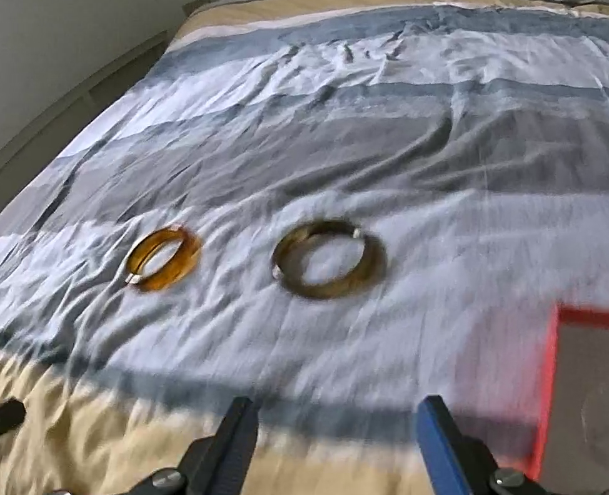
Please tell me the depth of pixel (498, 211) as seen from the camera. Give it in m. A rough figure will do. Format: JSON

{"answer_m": 0.26}

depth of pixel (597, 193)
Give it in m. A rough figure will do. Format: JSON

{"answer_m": 0.24}

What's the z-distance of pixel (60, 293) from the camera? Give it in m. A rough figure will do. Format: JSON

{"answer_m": 0.36}

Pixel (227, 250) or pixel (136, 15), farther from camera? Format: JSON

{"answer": "pixel (136, 15)"}

